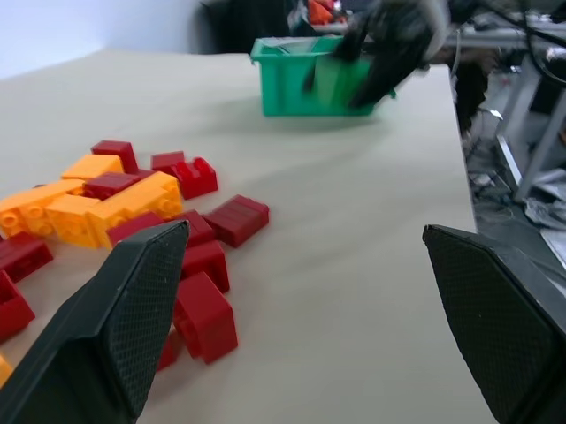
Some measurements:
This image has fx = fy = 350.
Between pixel (239, 359) and pixel (453, 324), the one that lies farther from the camera is pixel (239, 359).
From the lens, pixel (113, 390) is about 6.2 cm away.
In this photo, of pixel (118, 231) and pixel (175, 349), the more distant one is pixel (118, 231).
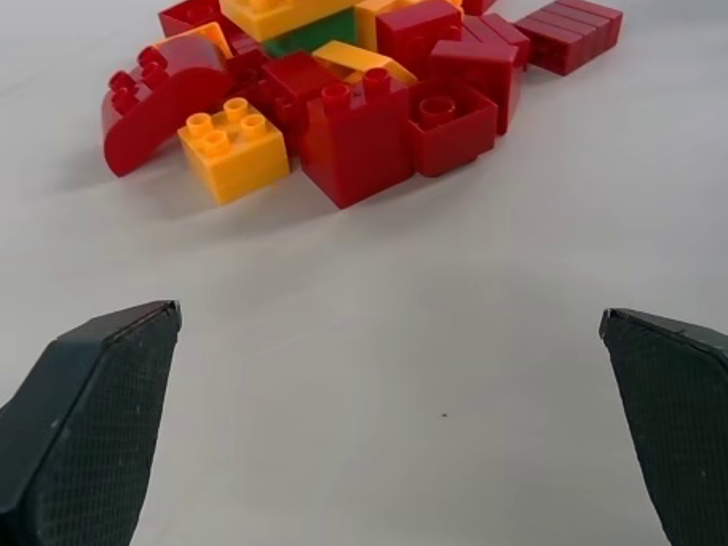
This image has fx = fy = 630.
Between pixel (109, 534) and pixel (307, 102), the one that lies farther from the camera is pixel (307, 102).
From the lens, pixel (24, 88) is about 31.9 cm away.
In this photo, of pixel (355, 391) and pixel (308, 264), the more distant one is pixel (308, 264).
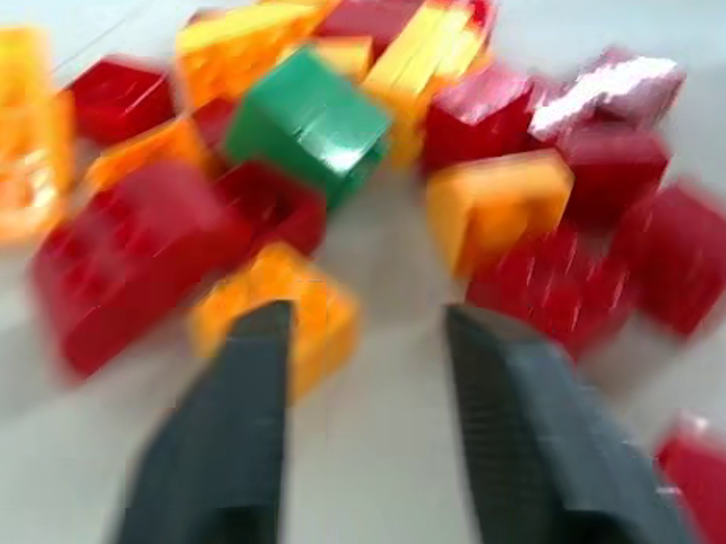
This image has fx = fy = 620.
Between pixel (21, 366) and pixel (250, 14), the one that lies farther from the camera is pixel (250, 14).
From the lens, pixel (494, 97) is about 20.3 cm away.
In this photo, of pixel (149, 466) and pixel (482, 270), the more distant one is pixel (482, 270).
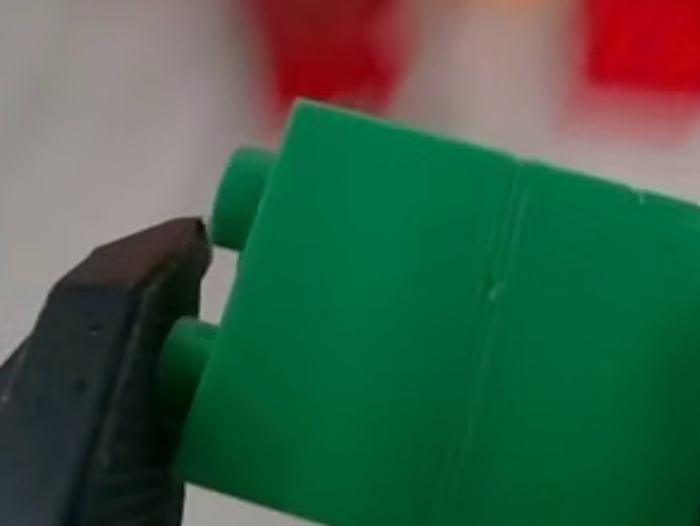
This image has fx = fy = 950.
From the lens, pixel (350, 240) is about 8.1 cm away.
